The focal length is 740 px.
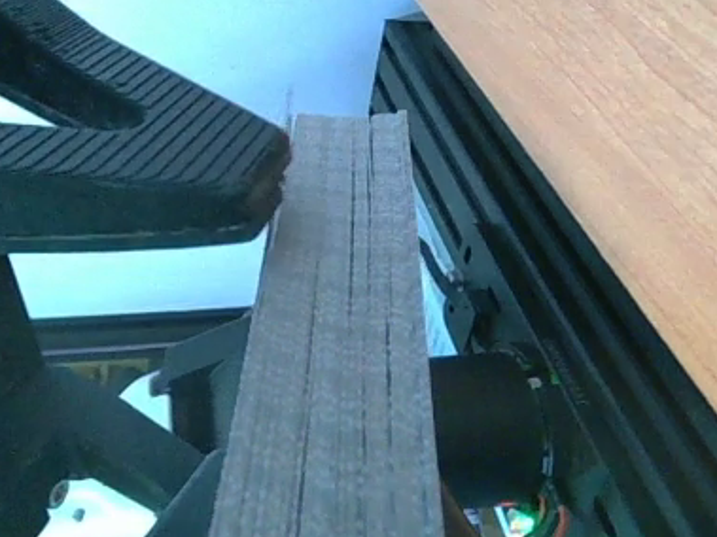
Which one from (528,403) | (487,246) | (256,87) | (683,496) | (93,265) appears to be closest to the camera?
(683,496)

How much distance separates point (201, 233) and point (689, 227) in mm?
189

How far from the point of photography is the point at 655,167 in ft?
0.796

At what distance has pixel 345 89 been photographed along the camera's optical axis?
0.543 m

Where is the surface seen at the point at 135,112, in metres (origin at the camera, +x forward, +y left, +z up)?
(0.090, 0.028, 0.020)

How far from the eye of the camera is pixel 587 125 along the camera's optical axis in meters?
0.278

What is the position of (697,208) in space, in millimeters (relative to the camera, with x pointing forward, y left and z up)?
(226, -101, 18)

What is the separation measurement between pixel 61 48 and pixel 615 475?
0.775ft

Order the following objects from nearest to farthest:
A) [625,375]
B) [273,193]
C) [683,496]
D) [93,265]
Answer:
[273,193]
[683,496]
[625,375]
[93,265]

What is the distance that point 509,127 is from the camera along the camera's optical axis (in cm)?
36.4

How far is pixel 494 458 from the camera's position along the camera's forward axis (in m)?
0.293

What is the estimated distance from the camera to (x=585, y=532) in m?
0.089

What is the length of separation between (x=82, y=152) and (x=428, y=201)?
1.218ft

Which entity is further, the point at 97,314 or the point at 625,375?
the point at 97,314

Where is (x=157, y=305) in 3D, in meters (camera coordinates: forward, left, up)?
(0.664, 0.182, -0.033)

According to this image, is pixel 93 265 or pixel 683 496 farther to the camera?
pixel 93 265

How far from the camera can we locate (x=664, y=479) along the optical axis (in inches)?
10.04

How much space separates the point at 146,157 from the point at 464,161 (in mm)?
324

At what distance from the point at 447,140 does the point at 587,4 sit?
14.8cm

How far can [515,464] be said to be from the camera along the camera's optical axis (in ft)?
0.970

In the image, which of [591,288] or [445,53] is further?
[445,53]

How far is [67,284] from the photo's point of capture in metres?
0.626

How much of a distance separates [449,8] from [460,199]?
10.2cm
